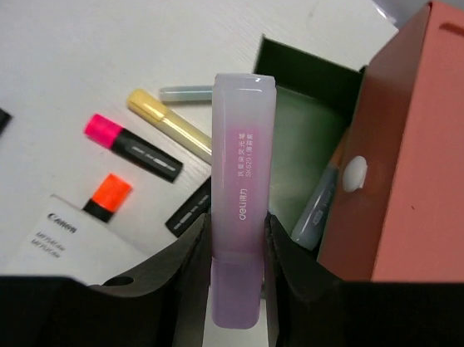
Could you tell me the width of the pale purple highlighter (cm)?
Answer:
2.3 cm.
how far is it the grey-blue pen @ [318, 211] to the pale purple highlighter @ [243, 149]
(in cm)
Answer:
16.3 cm.
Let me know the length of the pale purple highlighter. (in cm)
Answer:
11.2 cm.
